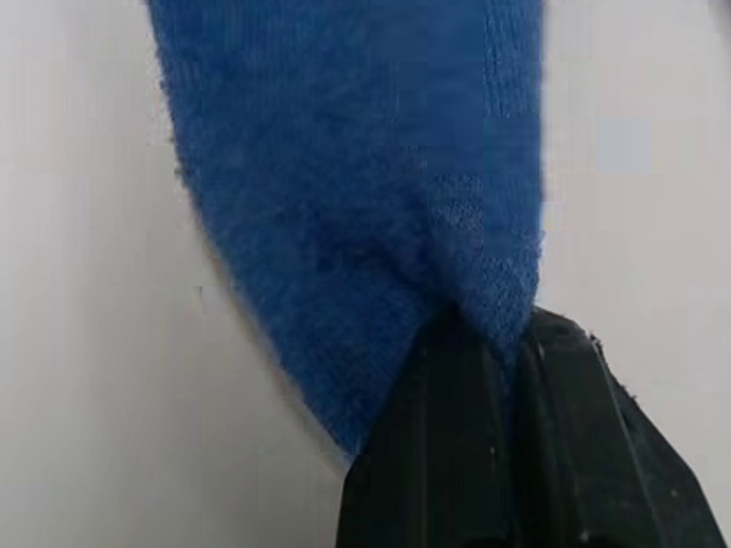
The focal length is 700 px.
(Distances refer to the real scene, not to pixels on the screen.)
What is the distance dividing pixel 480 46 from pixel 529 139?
0.017m

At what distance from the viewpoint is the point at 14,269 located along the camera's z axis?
0.402 ft

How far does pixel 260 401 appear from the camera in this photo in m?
0.106

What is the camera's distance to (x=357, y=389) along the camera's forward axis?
0.093 meters

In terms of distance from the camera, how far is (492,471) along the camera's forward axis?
0.202ft

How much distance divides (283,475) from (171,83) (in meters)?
0.064

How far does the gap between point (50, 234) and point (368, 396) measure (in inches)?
2.61

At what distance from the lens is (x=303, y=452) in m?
0.102

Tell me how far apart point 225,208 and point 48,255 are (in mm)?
38

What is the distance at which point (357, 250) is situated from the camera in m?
0.096

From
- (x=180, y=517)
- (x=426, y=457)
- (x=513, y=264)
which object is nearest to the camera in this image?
(x=426, y=457)

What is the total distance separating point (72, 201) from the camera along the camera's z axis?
0.405ft

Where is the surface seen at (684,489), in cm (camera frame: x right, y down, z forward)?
(2.9, 2.0, 6.1)

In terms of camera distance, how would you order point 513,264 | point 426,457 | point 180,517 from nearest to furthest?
point 426,457 → point 513,264 → point 180,517

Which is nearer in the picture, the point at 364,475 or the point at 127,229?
the point at 364,475

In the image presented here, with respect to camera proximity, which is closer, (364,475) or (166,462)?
(364,475)

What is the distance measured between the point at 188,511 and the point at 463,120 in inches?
2.77

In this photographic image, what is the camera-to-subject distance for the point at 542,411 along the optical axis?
0.067 m

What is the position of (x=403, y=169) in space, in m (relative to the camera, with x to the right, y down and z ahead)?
(0.005, -0.014, 0.095)

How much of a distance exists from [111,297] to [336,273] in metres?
0.043

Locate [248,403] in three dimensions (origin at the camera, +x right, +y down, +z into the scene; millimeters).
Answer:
(-17, 19, 106)

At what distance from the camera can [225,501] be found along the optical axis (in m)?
0.105

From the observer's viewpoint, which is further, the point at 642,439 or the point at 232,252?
the point at 232,252
